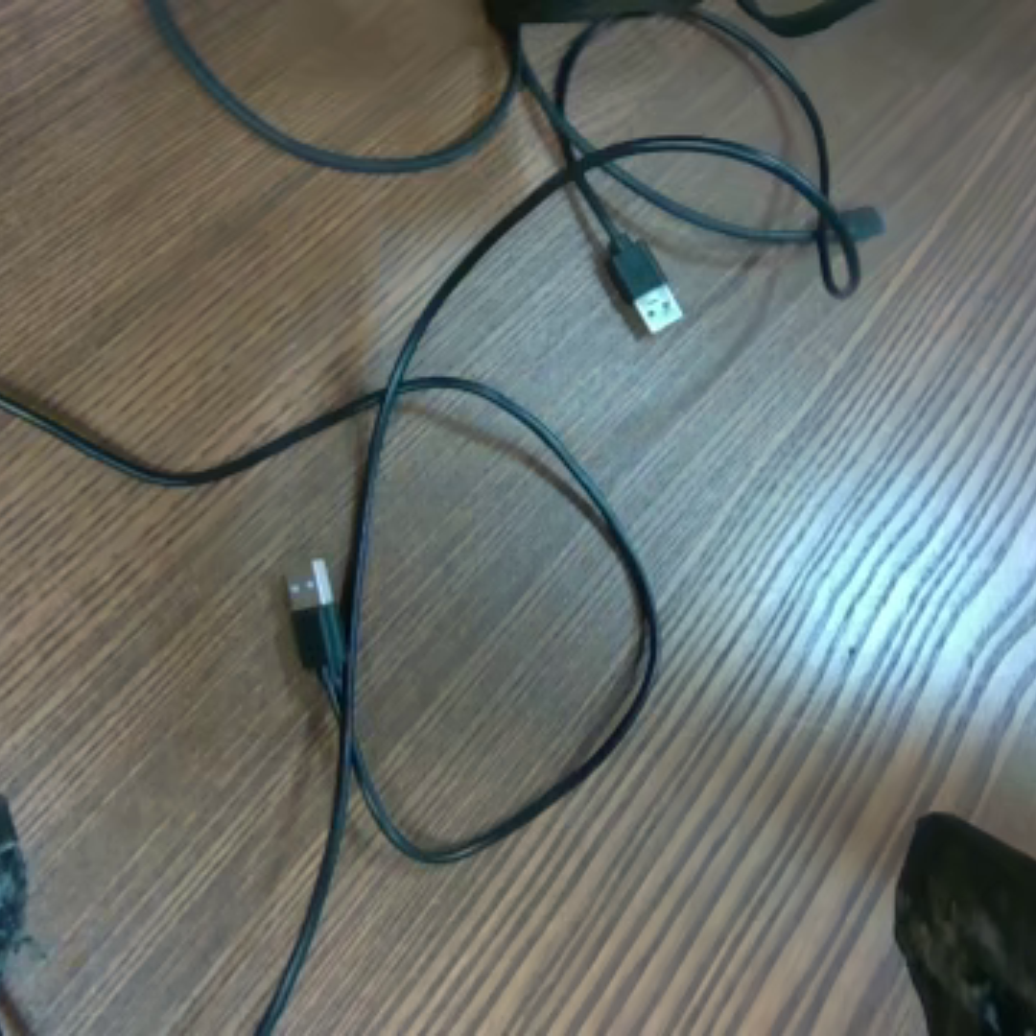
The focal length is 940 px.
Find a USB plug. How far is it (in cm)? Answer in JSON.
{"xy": [634, 271], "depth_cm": 31.7}
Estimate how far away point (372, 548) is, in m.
0.269
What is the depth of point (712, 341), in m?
0.329
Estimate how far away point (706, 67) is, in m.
0.353
